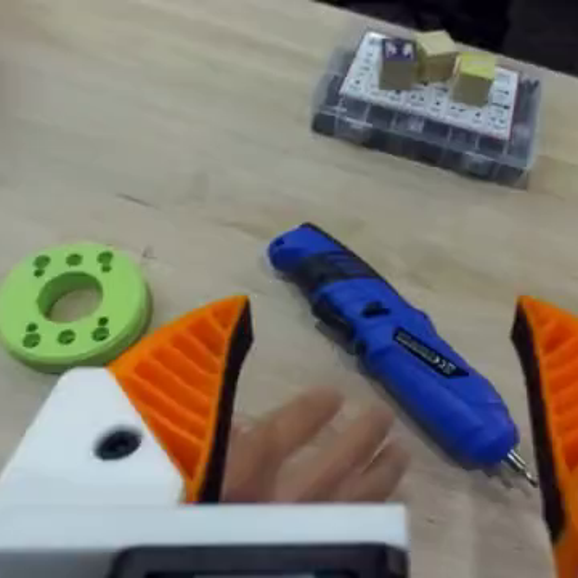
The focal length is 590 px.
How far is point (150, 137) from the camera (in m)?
0.480
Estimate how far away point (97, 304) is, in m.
0.435
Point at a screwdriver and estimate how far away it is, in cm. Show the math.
Position in the image: (450, 400)
Opposite edges: (382, 384), (436, 333)
Apparent span = sqrt((436 - 382)**2 + (384 - 333)**2) = 74 px
Physical span ~ 5.0 cm
Distance from the camera = focal length * physical span / apparent span = 590 * 5.0 / 74 = 39.9 cm
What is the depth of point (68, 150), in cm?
48.3
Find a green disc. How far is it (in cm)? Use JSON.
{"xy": [55, 345], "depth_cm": 39.8}
